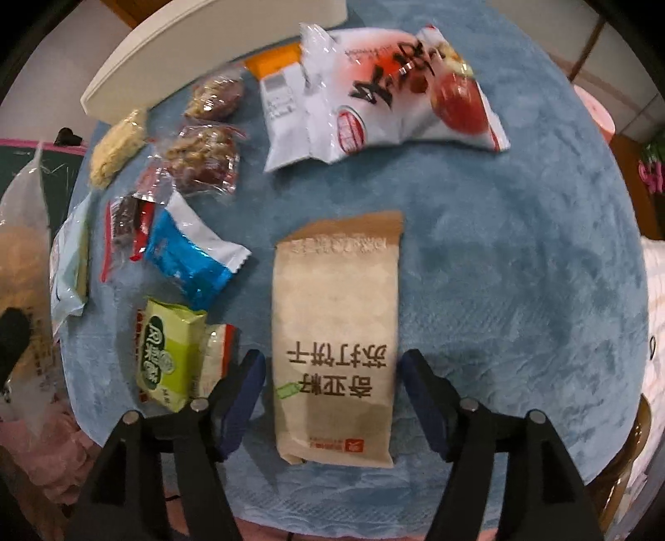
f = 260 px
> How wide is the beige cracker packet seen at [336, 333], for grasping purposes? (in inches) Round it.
2 in
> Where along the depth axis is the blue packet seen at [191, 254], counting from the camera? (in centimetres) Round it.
12 cm
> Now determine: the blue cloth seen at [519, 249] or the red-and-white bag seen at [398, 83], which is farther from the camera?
the blue cloth
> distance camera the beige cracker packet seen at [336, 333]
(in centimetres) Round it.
11 cm
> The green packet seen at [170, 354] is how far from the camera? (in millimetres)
113 mm
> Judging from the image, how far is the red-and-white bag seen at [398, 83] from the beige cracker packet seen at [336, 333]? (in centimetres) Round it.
12 cm
